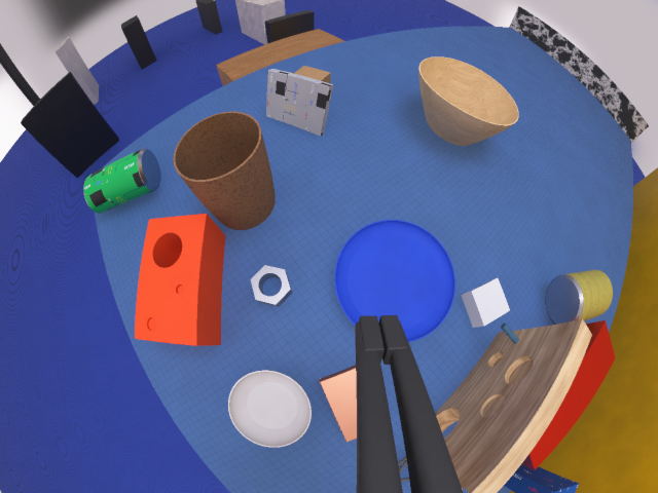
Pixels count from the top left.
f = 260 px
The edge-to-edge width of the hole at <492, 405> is 27 mm.
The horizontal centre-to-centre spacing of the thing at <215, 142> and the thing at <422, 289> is 211 mm.
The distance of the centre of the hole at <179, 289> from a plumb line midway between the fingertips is 162 mm.
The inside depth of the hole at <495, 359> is 9 mm.
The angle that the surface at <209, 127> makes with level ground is 90 deg.
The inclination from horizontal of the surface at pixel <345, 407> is 0 deg.
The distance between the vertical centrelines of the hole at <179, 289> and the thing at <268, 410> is 142 mm.
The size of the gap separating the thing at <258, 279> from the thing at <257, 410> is 68 mm.
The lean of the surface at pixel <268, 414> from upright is 90 deg.
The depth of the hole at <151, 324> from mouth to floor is 3 mm.
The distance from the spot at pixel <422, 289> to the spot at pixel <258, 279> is 182 mm.
